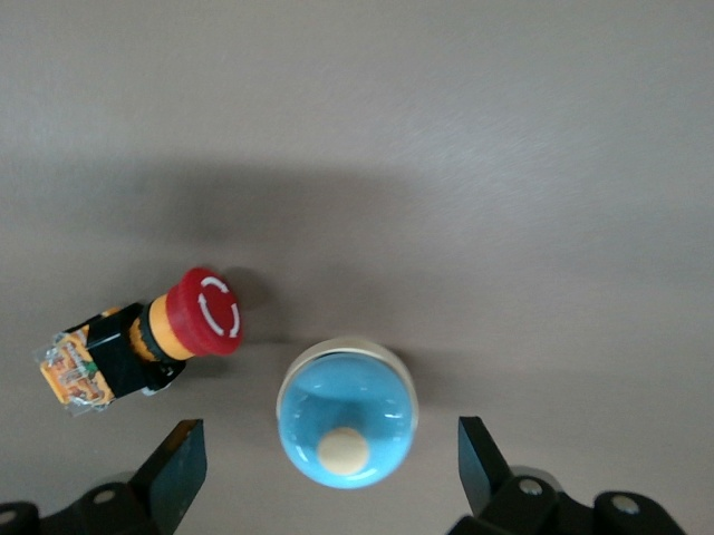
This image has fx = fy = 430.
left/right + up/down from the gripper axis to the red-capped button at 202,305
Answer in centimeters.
5.1 centimeters left, 4.4 centimeters up
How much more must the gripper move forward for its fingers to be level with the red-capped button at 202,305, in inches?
about 0.5 inches
